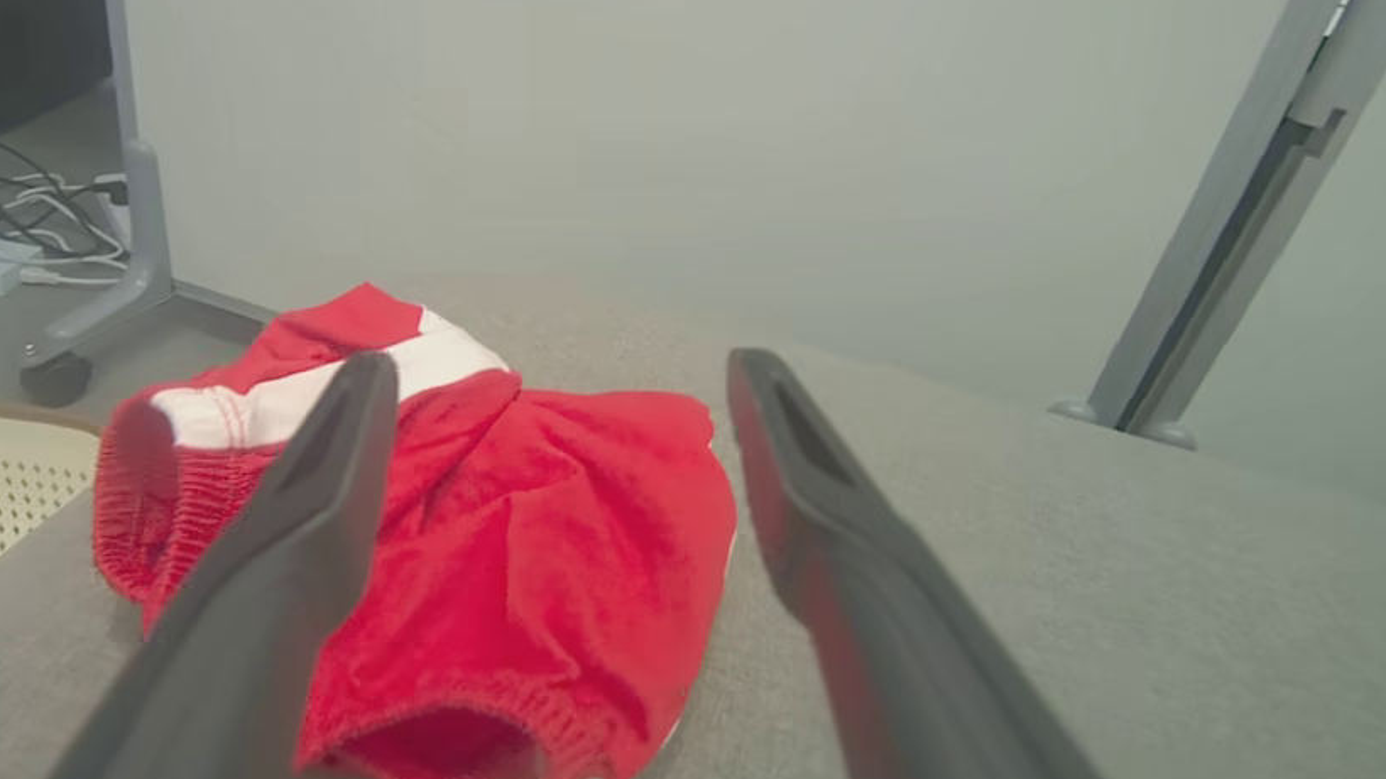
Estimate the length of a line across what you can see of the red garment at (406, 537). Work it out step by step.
Physical size ~ 12.5 cm
Edge pixels: (327, 763), (475, 342)
Apparent size = sqrt((475 - 327)**2 + (763 - 342)**2) = 446 px
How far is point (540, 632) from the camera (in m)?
0.20
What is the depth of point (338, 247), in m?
0.86
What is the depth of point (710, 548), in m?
0.23
